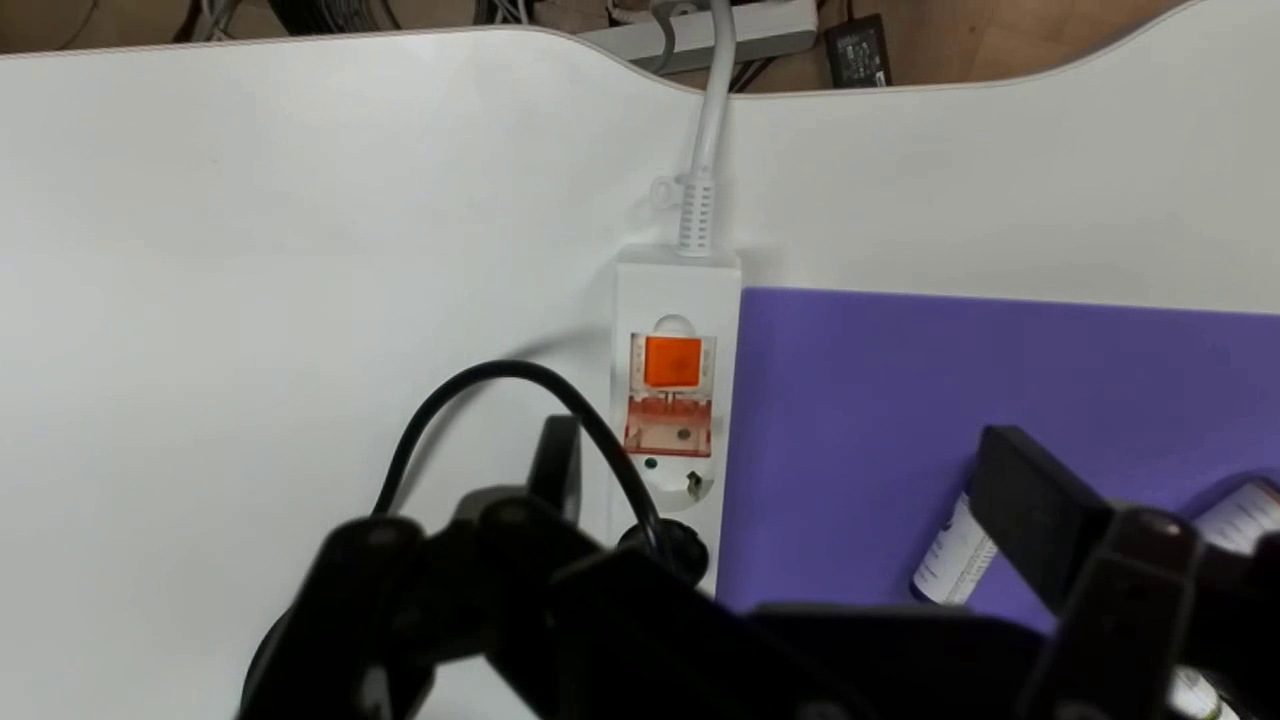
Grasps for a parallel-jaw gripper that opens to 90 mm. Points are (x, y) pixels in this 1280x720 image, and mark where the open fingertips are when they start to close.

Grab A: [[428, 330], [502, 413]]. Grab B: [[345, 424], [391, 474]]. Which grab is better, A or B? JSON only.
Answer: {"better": "A", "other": "finger_hits_object"}

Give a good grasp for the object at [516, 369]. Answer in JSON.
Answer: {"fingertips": [[424, 362], [472, 414]]}

